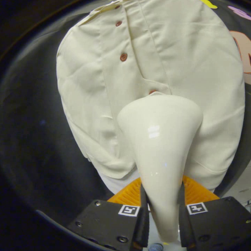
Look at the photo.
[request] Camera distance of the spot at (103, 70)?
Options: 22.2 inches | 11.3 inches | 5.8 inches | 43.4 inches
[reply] 5.8 inches
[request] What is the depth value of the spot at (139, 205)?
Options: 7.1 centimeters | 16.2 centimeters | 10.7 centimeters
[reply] 7.1 centimeters
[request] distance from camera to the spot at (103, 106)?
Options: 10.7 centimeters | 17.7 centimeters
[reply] 17.7 centimeters
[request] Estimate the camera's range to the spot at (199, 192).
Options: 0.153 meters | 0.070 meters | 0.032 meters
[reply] 0.070 meters
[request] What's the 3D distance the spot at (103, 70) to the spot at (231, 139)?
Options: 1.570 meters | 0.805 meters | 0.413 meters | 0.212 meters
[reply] 0.212 meters
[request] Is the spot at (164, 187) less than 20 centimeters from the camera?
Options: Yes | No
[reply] Yes
